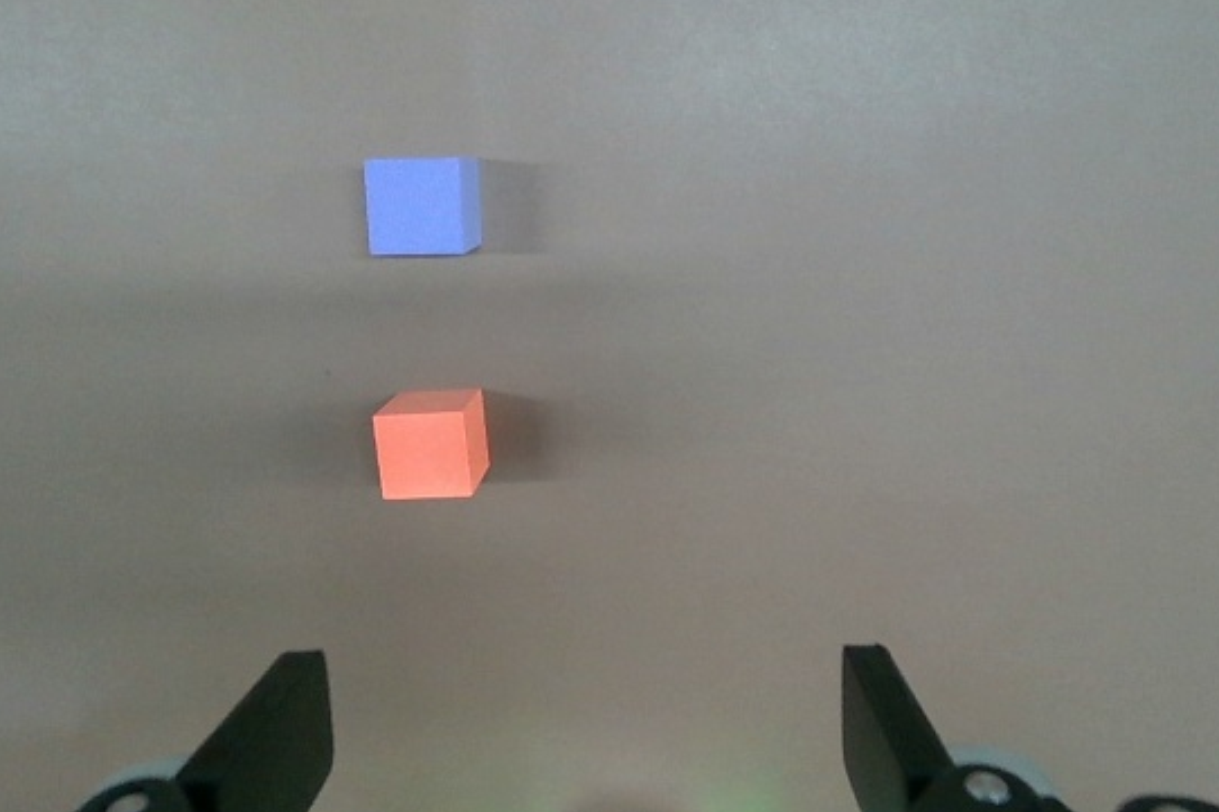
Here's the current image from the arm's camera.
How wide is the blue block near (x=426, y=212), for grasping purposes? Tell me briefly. A grasp on the blue block near (x=426, y=212) requires a jaw opening of about 0.070 m.
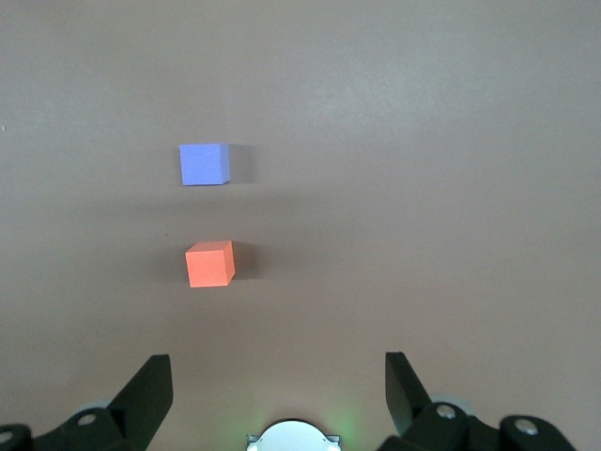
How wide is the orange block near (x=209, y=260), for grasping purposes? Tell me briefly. A grasp on the orange block near (x=209, y=260) requires a jaw opening of about 0.075 m.
